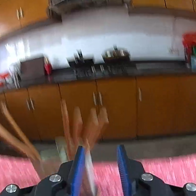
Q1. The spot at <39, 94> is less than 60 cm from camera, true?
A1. no

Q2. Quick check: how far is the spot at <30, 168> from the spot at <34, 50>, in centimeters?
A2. ~192.3 cm

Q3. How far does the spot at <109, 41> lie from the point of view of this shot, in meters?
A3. ~1.825 m

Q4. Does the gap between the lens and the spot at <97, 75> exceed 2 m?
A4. no

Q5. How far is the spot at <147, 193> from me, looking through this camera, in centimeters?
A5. ~6.5 cm

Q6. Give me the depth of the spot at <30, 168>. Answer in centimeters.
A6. ~43.1 cm

